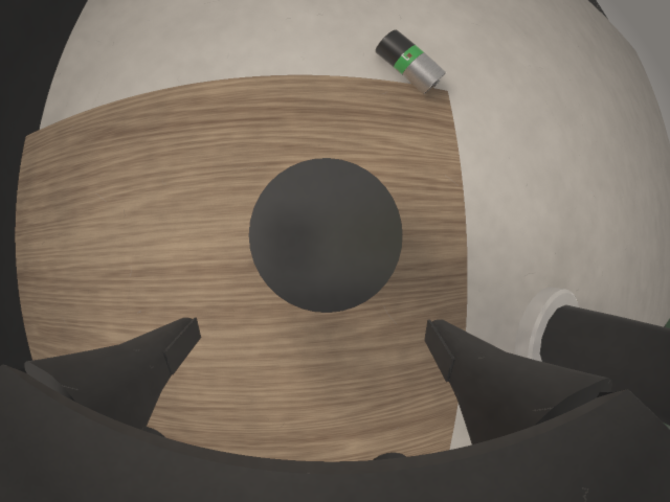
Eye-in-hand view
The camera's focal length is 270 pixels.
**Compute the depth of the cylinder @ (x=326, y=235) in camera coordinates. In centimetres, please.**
8.9 cm.

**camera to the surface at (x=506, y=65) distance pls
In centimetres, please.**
19.7 cm.

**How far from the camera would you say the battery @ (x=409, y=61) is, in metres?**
0.156 m.

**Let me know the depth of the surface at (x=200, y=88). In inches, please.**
6.1 in.

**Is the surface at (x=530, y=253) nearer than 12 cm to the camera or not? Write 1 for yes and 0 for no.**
0

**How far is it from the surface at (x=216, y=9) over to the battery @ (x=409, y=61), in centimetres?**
17.0 cm.

